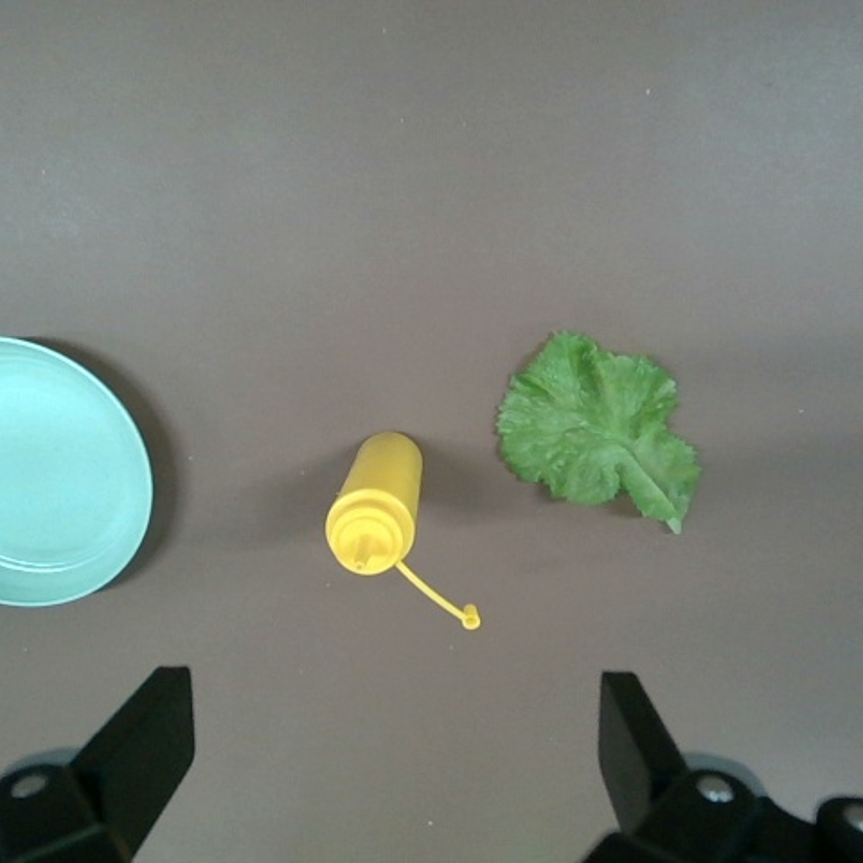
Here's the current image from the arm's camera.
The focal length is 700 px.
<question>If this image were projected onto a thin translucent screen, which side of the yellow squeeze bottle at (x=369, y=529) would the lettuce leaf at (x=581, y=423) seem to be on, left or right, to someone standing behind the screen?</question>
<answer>Left</answer>
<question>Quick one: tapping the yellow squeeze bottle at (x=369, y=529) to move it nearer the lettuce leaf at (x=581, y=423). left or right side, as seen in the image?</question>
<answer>Left</answer>
